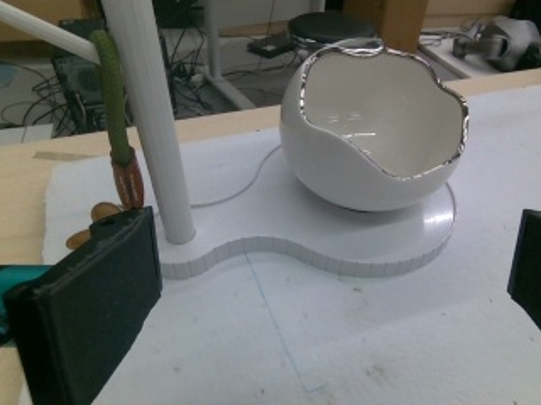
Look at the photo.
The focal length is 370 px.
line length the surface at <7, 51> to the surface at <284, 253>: 260.5 centimetres.
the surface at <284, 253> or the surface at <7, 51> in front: The surface at <284, 253>.
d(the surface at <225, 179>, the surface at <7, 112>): 185.8 centimetres.
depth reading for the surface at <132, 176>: 21.2 centimetres.
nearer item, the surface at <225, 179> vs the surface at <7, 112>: The surface at <225, 179>.
